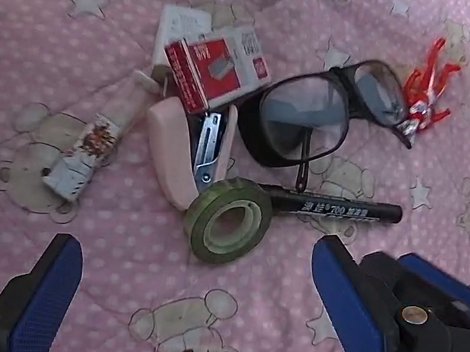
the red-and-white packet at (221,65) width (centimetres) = 3.8
